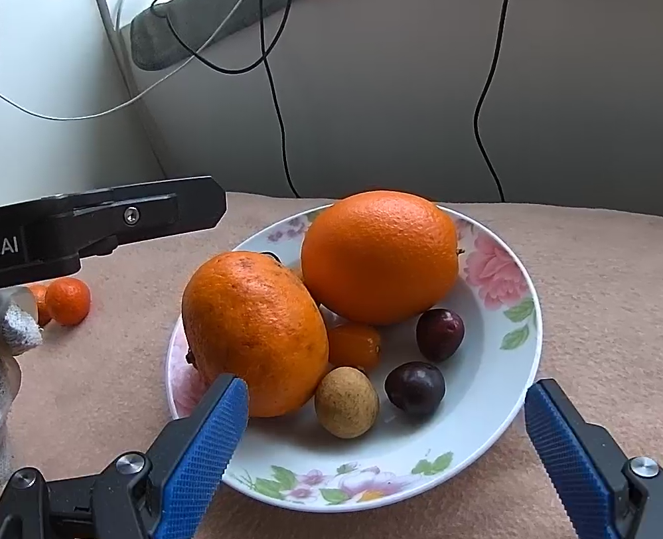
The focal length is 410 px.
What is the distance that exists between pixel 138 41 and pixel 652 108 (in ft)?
1.97

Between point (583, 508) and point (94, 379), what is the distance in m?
0.28

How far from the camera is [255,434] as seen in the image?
0.543 feet

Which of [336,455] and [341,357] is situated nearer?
[336,455]

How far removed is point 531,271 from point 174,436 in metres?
0.20

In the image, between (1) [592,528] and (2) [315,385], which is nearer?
(1) [592,528]

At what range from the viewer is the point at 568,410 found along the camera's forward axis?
0.273 ft

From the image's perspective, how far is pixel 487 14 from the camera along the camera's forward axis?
284 mm

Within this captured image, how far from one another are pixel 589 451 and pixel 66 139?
59.8cm

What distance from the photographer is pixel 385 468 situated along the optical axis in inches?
5.34

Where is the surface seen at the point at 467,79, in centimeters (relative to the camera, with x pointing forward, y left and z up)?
(33.2, -12.0, 17.6)

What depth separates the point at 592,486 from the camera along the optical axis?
2.38 inches

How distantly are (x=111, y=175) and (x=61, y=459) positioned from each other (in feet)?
1.46

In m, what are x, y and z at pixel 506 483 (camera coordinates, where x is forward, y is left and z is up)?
(0.135, -0.067, -0.085)

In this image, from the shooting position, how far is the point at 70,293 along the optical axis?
27.6cm

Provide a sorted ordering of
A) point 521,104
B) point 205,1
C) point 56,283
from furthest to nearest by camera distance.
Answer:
point 205,1, point 521,104, point 56,283

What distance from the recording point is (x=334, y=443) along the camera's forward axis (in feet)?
0.53

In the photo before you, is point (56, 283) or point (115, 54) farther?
point (115, 54)

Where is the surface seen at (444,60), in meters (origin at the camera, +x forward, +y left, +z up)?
(0.329, -0.098, 0.192)

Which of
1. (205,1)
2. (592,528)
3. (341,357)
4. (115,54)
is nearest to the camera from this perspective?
(592,528)

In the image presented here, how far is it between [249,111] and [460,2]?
0.874 ft

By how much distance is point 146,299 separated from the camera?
0.28 metres

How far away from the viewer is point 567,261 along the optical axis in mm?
210
